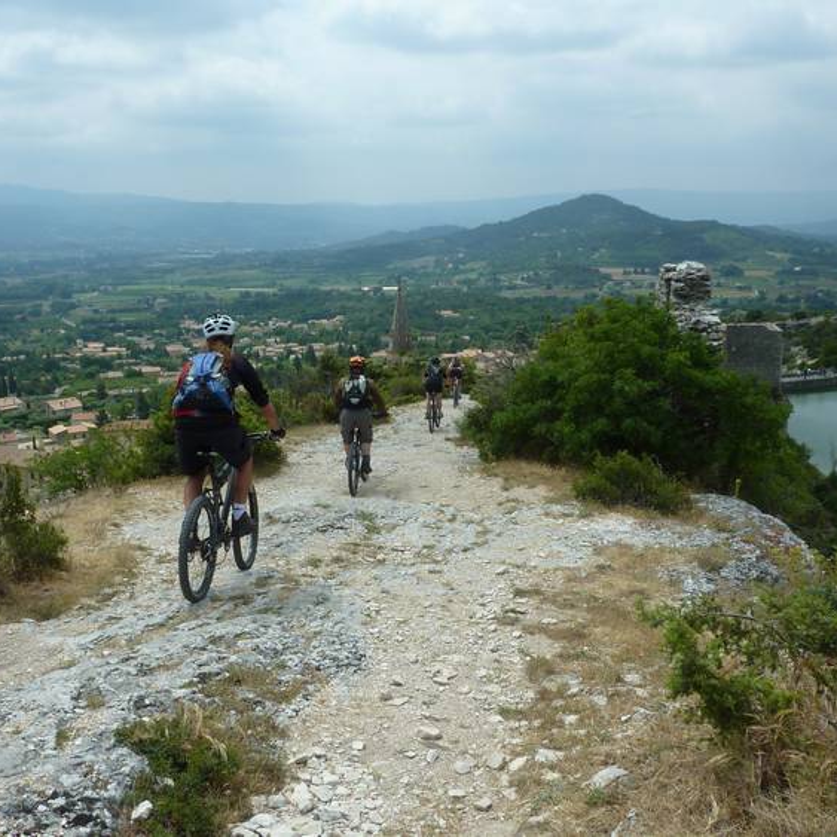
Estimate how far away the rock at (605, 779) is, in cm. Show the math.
Endpoints: (589, 788), (621, 767)
Physical size ≈ 17.8 cm
Size in pixels = √((621 - 589)² + (788 - 767)²) = 38 px
Focal length ≈ 780 px
Distance = focal length · physical size / size in pixels = 780 · 17.8 / 38 = 365.4 cm
